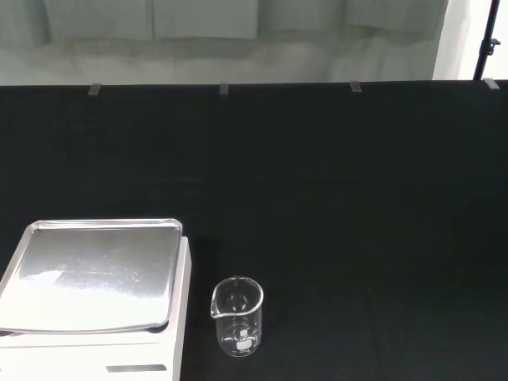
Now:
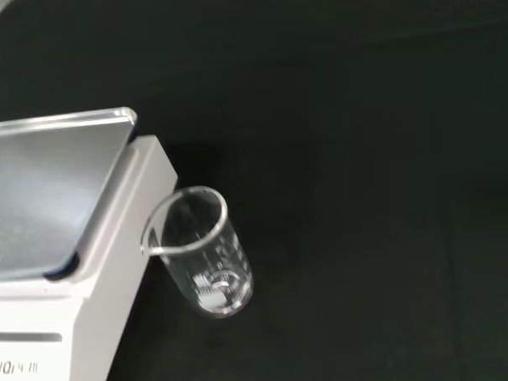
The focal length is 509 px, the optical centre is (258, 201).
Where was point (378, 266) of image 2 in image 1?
[334, 326]
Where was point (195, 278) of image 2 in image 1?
[240, 331]
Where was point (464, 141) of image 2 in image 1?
[371, 252]
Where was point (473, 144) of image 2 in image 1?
[377, 254]
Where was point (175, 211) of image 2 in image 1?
[225, 290]
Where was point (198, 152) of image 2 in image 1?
[200, 243]
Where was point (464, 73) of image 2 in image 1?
[367, 207]
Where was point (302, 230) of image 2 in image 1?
[284, 302]
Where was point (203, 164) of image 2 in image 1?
[206, 252]
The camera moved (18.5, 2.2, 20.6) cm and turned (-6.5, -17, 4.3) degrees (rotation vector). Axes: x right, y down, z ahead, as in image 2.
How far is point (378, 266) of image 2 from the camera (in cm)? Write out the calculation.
Match in image 1: (334, 326)
Lens distortion: small
With the camera's turn undone = (334, 326) rotated by (6.5, 17, -4.3) degrees = (505, 262)
Disparity in x = 505 - 378 = 127 px
Pixels from centre = 505 - 258 = 247 px
Depth = (focal length * move right - pixels from centre * move ahead) / disparity = (509 * 18.5 - 247 * 20.6) / 127 = (9416.5 - 5088.2) / 127 = 4328.3 / 127 = 34.1 cm
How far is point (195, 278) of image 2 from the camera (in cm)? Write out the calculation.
Match in image 1: (240, 331)
Lens distortion: small
With the camera's turn undone = (240, 331) rotated by (6.5, 17, -4.3) degrees = (401, 269)
Disparity in x = 401 - 195 = 206 px
Pixels from centre = 401 - 258 = 143 px
Depth = (focal length * move right - pixels from centre * move ahead) / disparity = (509 * 18.5 - 143 * 20.6) / 206 = (9416.5 - 2945.8) / 206 = 6470.7 / 206 = 31.4 cm
